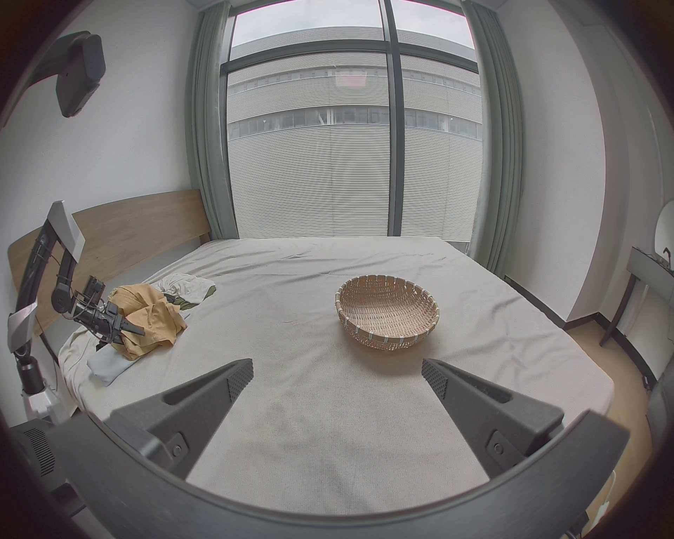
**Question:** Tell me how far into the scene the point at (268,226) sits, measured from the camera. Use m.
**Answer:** 1.52

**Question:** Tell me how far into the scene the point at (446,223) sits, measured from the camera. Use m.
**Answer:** 1.34

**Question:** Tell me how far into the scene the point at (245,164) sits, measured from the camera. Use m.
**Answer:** 1.31

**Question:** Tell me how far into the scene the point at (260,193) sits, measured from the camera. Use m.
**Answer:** 1.41

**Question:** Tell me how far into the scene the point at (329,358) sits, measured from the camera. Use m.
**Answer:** 0.39

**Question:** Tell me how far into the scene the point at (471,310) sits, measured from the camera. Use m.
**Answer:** 0.50

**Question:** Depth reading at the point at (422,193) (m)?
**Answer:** 1.27

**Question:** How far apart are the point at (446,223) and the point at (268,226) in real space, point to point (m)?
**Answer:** 1.52

